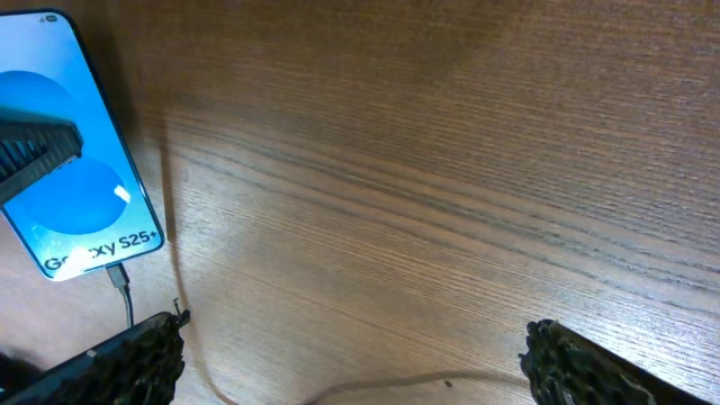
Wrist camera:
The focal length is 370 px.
**Question:** Question for the scene: gripper goes 30 cm ahead in its facing direction — is the phone at [81, 215] still beyond it? Reply YES or NO.
**Answer:** NO

**Question:** is the phone at [81, 215] more right than the gripper fingers
Reply YES or NO.
**Answer:** NO

